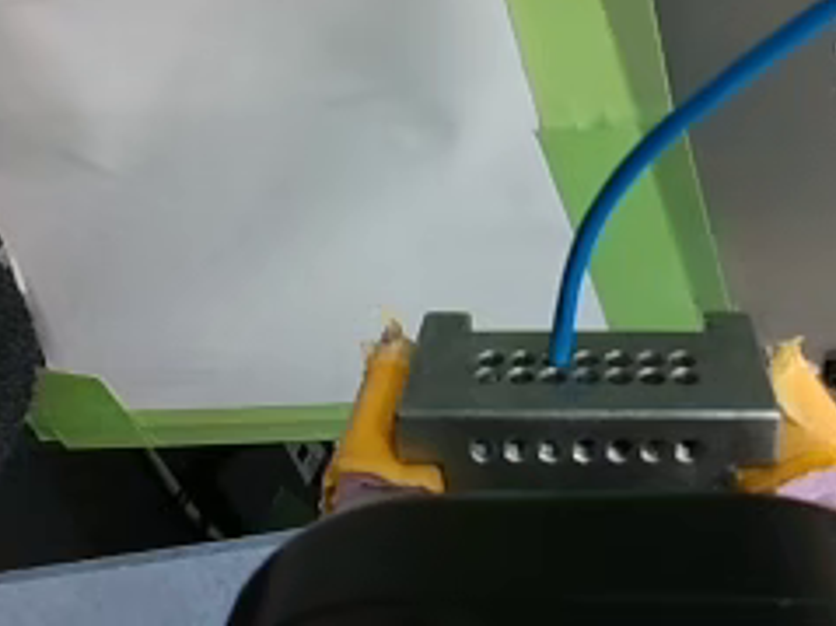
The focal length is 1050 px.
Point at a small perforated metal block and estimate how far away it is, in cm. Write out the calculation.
Pixel: (659, 414)
Endpoints: (404, 402), (774, 402)
Size in the image = 774 - 404 = 370 px
Real size ~ 4.0 cm
Distance = focal length * real size / size in the image = 1050 * 4.0 / 370 = 11.4 cm
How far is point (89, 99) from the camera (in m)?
0.358
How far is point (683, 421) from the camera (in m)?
0.111
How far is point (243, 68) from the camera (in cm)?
32.4
